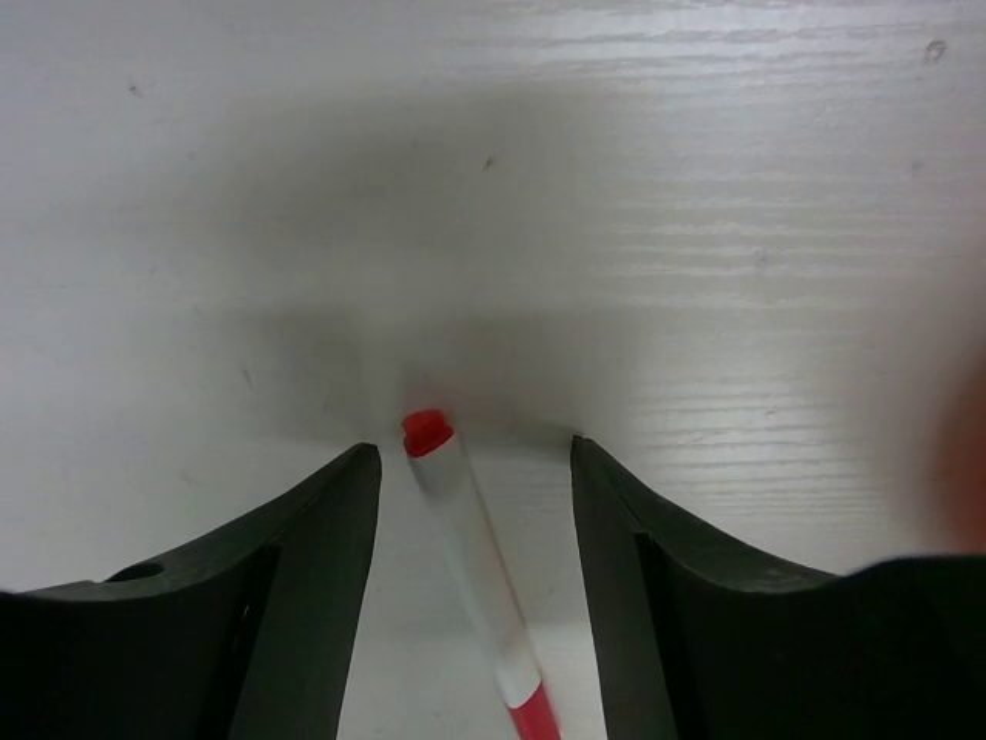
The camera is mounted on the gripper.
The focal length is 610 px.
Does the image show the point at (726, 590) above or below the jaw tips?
below
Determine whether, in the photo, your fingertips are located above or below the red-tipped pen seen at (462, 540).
above
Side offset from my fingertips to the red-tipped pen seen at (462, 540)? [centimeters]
left by 0.4
